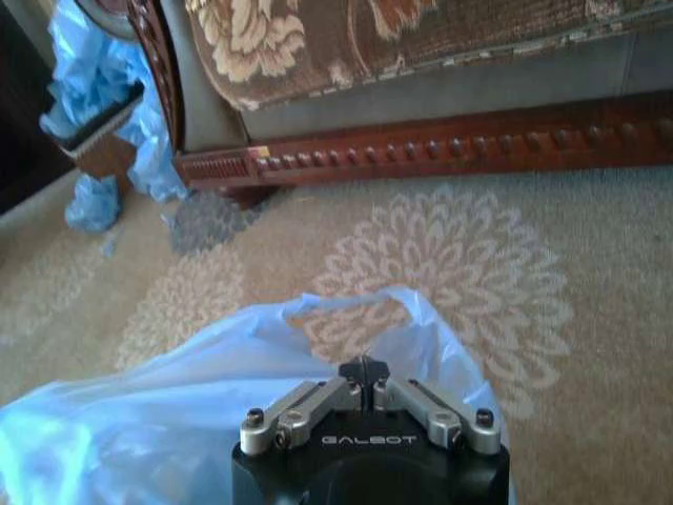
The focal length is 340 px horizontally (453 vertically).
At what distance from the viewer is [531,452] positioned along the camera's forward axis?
42.8 centimetres

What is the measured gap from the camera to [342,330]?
24.51 inches

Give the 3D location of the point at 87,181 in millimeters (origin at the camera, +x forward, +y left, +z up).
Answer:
(1113, 828, 192)

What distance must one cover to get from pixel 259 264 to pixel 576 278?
2.037 ft

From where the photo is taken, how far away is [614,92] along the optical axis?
0.47 m

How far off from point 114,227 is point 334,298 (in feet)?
2.93

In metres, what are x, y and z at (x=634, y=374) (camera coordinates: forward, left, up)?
(0.435, -0.377, -0.110)

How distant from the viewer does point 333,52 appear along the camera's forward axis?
49.0 centimetres

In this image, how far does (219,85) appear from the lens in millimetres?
609

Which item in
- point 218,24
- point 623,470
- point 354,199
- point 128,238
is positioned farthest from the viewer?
point 128,238

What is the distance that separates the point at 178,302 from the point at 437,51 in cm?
70.2

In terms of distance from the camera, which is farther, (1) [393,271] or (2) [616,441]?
(1) [393,271]

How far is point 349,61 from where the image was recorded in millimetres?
489

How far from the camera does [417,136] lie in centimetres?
60.4

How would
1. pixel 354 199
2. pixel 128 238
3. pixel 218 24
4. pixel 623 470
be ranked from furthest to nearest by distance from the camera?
pixel 128 238
pixel 354 199
pixel 218 24
pixel 623 470

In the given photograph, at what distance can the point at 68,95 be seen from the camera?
3.819 feet

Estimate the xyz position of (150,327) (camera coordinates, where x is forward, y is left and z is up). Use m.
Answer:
(0.801, 0.445, -0.121)

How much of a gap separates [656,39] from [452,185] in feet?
1.15

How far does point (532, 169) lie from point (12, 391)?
1202 millimetres

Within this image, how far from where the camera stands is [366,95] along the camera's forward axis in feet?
1.98

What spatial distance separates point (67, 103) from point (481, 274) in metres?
1.39

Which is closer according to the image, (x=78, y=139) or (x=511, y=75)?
(x=511, y=75)

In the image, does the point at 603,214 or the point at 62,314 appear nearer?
the point at 603,214
